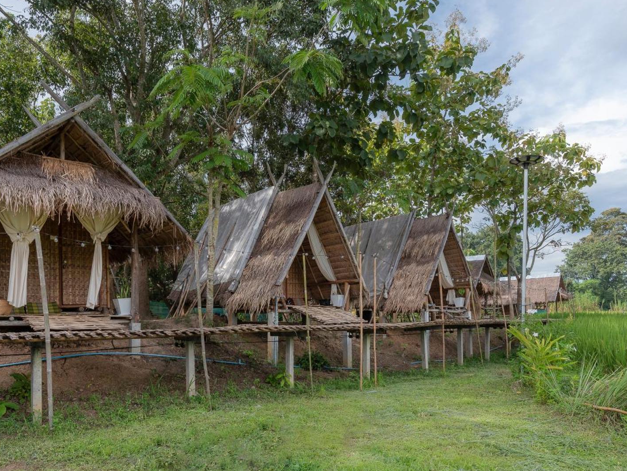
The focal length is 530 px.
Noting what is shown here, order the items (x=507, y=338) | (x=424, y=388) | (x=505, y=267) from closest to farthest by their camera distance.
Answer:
(x=424, y=388)
(x=507, y=338)
(x=505, y=267)

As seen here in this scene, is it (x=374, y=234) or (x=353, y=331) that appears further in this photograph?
(x=374, y=234)

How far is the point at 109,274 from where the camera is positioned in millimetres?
8664

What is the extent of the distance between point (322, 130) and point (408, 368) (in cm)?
574

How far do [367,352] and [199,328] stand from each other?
3.99 metres

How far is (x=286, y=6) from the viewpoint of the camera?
413 inches

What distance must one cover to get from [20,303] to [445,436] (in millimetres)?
5712

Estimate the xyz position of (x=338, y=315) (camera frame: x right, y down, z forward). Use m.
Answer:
(0.43, 1.42, 9.49)

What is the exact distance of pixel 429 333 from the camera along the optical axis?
12821 millimetres

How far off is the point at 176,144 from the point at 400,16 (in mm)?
5644

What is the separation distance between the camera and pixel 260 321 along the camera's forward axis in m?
12.7

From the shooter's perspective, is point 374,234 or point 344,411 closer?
point 344,411

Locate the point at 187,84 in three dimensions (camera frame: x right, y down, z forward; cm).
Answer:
(-165, -197, 684)

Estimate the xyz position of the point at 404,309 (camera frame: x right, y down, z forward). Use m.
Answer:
(2.08, 1.70, 12.42)

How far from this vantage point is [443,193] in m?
14.2

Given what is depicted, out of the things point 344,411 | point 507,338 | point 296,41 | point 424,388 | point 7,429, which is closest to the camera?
point 7,429

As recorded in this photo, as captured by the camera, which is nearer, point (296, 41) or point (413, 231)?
point (296, 41)

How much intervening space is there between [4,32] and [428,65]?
9.68 meters

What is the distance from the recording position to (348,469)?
4.30 m

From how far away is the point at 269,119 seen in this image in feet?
45.0

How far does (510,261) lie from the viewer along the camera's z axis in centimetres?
1612

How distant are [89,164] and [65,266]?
1744 millimetres

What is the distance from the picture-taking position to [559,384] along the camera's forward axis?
6.77m
